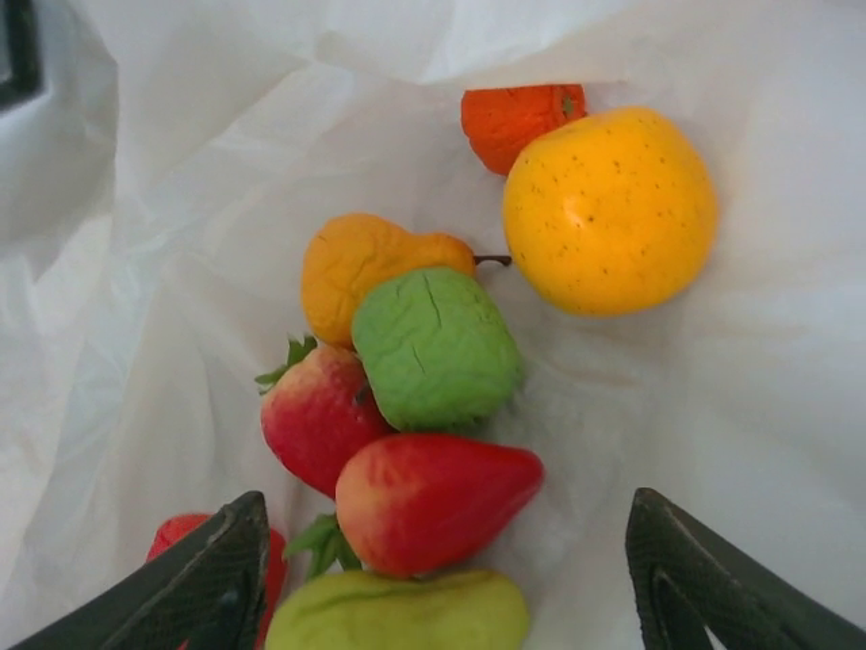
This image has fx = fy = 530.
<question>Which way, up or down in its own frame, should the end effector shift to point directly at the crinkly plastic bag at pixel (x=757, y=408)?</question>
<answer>Down.</answer>
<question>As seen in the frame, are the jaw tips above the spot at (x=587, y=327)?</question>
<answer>No.</answer>
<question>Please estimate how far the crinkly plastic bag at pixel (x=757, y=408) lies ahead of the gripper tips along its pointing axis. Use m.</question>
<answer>Roughly 0.085 m.</answer>
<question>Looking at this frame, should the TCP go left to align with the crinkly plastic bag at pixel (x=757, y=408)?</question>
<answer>No.</answer>
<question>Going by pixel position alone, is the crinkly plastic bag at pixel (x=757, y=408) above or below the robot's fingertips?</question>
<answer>Above.</answer>
